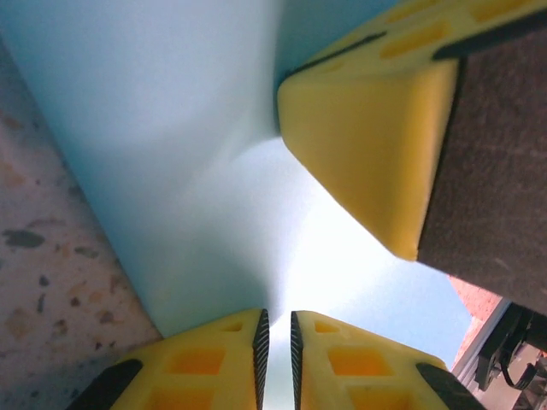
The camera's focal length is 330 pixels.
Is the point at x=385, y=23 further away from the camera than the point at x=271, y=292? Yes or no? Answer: no
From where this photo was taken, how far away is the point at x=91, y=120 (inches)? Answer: 2.0 inches
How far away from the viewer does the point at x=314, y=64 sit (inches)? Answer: 2.7 inches
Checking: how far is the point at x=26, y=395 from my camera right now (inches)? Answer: 2.3 inches
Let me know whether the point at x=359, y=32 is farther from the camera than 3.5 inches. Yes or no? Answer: no
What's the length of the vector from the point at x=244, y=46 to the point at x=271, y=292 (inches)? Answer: 2.4 inches
